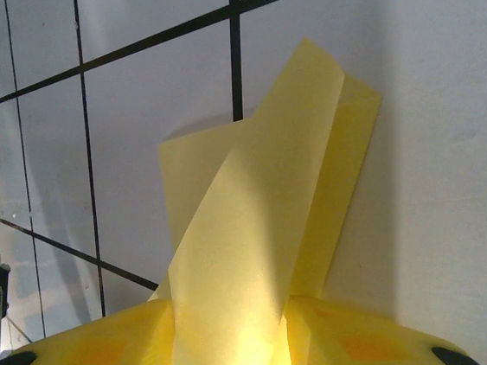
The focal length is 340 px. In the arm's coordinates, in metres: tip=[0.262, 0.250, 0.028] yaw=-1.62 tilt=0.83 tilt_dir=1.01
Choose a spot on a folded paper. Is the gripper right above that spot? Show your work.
Folded paper: pixel (265, 195)
Going straight down, the gripper lands at: (251, 304)
Gap right in the picture: about 0.004 m
Gap up in the picture: about 0.032 m
Picture right, in the arm's axes = (cos(yaw), sin(yaw)) = (cos(-1.62), sin(-1.62)) = (-0.049, -0.999)
Picture up, in the arm's axes = (-sin(yaw), cos(yaw)) = (0.999, -0.049)
Move = gap right * picture right + gap up * picture up = 0.004 * (-0.049, -0.999) + 0.032 * (0.999, -0.049) = (0.032, -0.006) m
New position = tip + move = (0.262, 0.250) + (0.032, -0.006) = (0.294, 0.244) m
Length of the move = sqrt(0.032^2 + (-0.006)^2) = 0.033 m
Lined up (within 0.02 m)? 0.033 >= 0.02, so no
